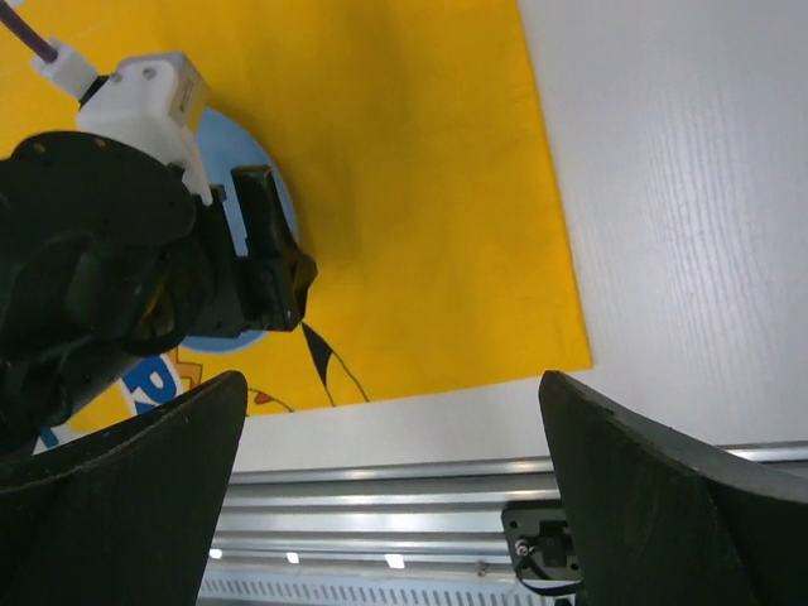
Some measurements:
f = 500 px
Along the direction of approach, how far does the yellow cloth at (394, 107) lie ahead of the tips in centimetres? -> 24.2
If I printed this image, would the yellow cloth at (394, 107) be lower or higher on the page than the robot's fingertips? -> higher
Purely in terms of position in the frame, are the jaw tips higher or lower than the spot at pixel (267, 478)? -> higher
